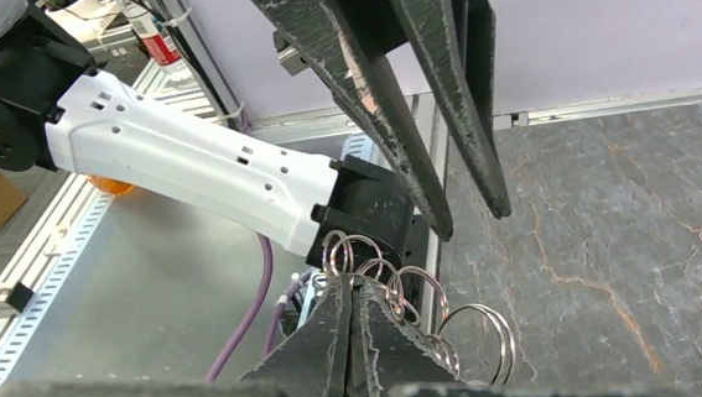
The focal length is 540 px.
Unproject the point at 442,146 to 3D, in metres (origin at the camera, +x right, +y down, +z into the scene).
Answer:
(0.104, -0.058, 0.607)

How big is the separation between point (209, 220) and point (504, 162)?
34.8 centimetres

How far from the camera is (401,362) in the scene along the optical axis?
85mm

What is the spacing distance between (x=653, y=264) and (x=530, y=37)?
0.291 metres

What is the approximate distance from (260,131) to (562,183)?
1.340 ft

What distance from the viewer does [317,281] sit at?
0.528 metres

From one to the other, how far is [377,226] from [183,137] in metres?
0.146

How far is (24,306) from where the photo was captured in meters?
0.639

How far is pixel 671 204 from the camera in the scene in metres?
0.463

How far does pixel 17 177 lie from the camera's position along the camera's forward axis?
8.536 ft

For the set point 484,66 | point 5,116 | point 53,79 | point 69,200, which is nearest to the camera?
point 484,66

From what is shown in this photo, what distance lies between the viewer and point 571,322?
0.418 meters

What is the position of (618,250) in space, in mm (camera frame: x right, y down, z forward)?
(228, 44, 449)

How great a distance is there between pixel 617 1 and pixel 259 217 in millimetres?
441

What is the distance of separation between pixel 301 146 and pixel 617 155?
0.367 m

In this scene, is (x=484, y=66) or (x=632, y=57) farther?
(x=632, y=57)

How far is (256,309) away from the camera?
508 mm

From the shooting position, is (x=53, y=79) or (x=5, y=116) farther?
(x=53, y=79)

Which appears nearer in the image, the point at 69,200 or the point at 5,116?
the point at 5,116

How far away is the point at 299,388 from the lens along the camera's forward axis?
0.234ft

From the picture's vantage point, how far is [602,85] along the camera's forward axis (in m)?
0.621

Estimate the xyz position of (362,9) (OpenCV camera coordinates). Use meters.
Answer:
(0.003, -0.051, 0.148)

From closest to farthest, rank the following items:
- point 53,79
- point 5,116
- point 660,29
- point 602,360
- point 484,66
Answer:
1. point 484,66
2. point 5,116
3. point 53,79
4. point 602,360
5. point 660,29
